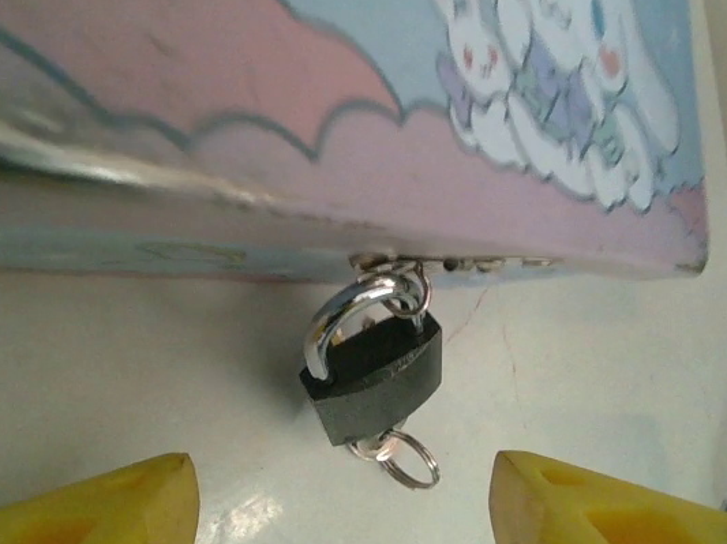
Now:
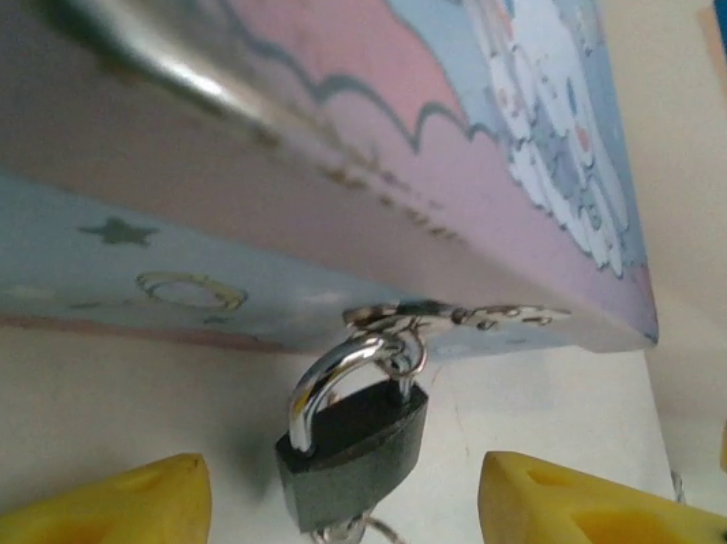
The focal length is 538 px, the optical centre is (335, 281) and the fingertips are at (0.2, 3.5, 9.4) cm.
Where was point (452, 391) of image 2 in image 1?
[499, 311]
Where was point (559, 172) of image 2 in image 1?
[556, 115]
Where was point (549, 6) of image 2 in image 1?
out of view
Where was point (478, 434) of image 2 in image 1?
[527, 353]
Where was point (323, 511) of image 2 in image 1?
[350, 429]
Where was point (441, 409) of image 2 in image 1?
[486, 329]
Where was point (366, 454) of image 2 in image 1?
[381, 382]
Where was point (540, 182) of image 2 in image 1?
[516, 136]
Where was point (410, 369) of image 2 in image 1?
[419, 306]
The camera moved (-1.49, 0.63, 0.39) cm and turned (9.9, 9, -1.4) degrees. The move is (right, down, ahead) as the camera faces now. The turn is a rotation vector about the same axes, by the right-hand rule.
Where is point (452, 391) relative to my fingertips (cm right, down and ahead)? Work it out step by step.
Match in image 1: (499, 311)
Lens distortion: small
With the camera's turn undone = (499, 311) rotated by (-9.9, -9, 1.4) degrees = (411, 407)
Shift in x = 411 − 452 = -41 px
Pixels from centre = 411 − 335 = 76 px
Depth = (focal length × move right − pixels from centre × move ahead) ÷ shift = (538 × (-1.49) − 76 × 0.39) ÷ (-41) = (-801.62 − 29.64) ÷ (-41) = -831.26 ÷ (-41) = 20.3 cm
Right of the camera = (x − centre x) × depth ÷ focal length = (452 − 335) × 20.3 ÷ 538 = 4.4 cm
Down from the camera = (y − centre y) × depth ÷ focal length = (391 − 281) × 20.3 ÷ 538 = 4.2 cm
From the fingertips = (right, down, depth) − fingertips = (4.4, 4.2, 20.3) − (0.2, 3.5, 9.4) = (4.2, 0.7, 10.9) cm
Would closing now pinch that exact spot? no
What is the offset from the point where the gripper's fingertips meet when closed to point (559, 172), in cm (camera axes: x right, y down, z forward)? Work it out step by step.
Match in image 1: (556, 115)
Lens distortion: small
With the camera's turn undone = (556, 115) rotated by (-9.9, -9, 1.4) degrees = (459, 222)
Shift in x = 459 − 559 = -100 px
Pixels from centre = 459 − 335 = 124 px
Depth = (focal length × move right − pixels from centre × move ahead) ÷ shift = (538 × (-1.49) − 124 × 0.39) ÷ (-100) = (-801.62 − 48.36) ÷ (-100) = -849.98 ÷ (-100) = 8.5 cm
Right of the camera = (x − centre x) × depth ÷ focal length = (559 − 335) × 8.5 ÷ 538 = 3.5 cm
Down from the camera = (y − centre y) × depth ÷ focal length = (172 − 281) × 8.5 ÷ 538 = -1.7 cm
From the fingertips = (right, down, depth) − fingertips = (3.5, -1.7, 8.5) − (0.2, 3.5, 9.4) = (3.3, -5.2, -0.9) cm
Would closing now pinch that exact spot? no
